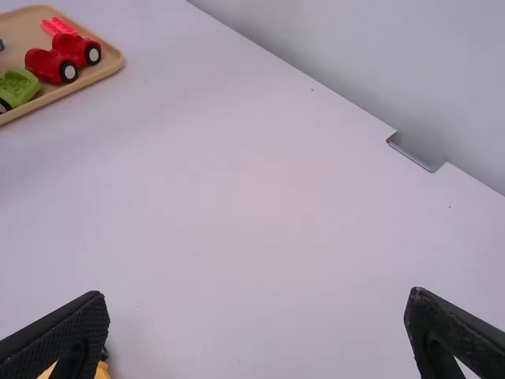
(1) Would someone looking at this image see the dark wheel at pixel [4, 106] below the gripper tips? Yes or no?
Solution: No
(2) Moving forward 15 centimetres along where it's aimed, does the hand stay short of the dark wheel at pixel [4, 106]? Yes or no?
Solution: Yes
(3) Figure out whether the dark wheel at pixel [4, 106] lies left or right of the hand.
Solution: Left
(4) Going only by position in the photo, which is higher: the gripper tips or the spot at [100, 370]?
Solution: The gripper tips
